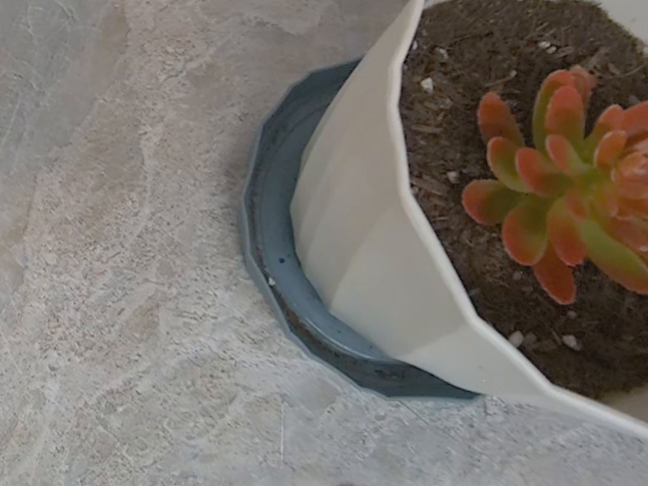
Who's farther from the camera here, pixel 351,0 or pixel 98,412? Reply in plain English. I'd go with pixel 351,0.
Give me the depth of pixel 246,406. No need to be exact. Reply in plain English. That's 30 cm.
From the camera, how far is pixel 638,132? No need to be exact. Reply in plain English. Around 25 cm.
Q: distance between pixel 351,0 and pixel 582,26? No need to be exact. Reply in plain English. ~11 cm
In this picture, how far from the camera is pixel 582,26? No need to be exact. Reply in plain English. 27 cm or so.
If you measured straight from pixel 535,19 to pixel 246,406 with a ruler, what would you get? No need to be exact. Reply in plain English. Estimated: 17 cm.
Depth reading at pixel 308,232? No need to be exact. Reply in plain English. It's 27 cm away.
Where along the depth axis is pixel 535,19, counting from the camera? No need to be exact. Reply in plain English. Maybe 26 cm.
